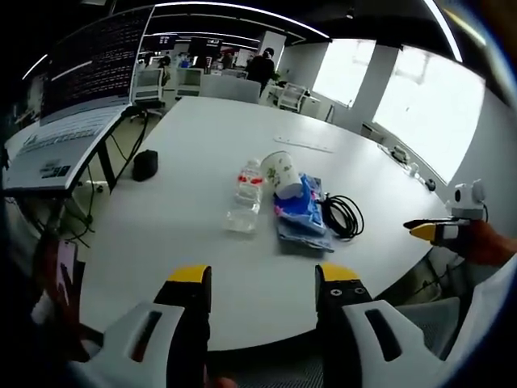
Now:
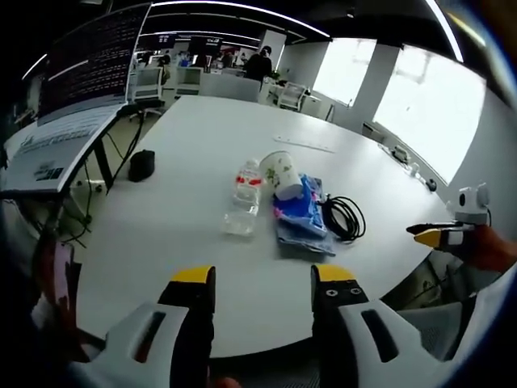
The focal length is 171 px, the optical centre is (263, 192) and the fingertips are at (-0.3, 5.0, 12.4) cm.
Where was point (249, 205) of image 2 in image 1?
[251, 203]
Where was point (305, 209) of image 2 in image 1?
[305, 207]
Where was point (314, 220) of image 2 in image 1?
[313, 217]
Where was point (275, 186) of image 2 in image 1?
[275, 185]
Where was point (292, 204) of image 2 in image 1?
[292, 202]
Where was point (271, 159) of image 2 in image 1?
[272, 159]
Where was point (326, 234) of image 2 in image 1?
[325, 231]
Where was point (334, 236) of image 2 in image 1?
[332, 233]
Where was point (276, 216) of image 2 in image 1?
[277, 214]
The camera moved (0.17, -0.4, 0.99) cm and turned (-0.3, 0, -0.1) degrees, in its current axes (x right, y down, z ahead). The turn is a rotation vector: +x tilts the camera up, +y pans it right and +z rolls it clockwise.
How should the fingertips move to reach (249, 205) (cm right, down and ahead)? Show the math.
In image 1: (251, 203)
Lens distortion: small
Without the rotation = (251, 203) rotated by (0.3, 0, 0.1) degrees = (251, 202)
Shift in y = 202 - 205 = -3 px, too small to triangulate
Depth ≈ 30.2 cm
Right of the camera = (x - centre x) · depth / focal length = (249 - 263) · 30.2 / 171 = -2.5 cm
Down from the camera = (y - centre y) · depth / focal length = (205 - 192) · 30.2 / 171 = 2.3 cm
Offset = (right, down, depth) - fingertips = (-2.5, 2.3, 30.2) - (-0.3, 5.0, 12.4) = (-2.2, -2.7, 17.8) cm
Between the fingers? no
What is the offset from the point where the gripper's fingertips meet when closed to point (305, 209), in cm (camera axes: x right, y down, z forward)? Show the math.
In image 1: (305, 207)
Lens distortion: small
Without the rotation = (305, 207) rotated by (0.3, 0, 0.1) degrees = (305, 206)
Shift in y = 206 - 209 = -3 px, too small to triangulate
Depth ≈ 30.1 cm
Right of the camera ≈ 7.6 cm
Down from the camera ≈ 3.1 cm
Offset = (right, down, depth) - fingertips = (7.6, 3.1, 30.1) - (-0.3, 5.0, 12.4) = (7.9, -1.9, 17.7) cm
Between the fingers? no
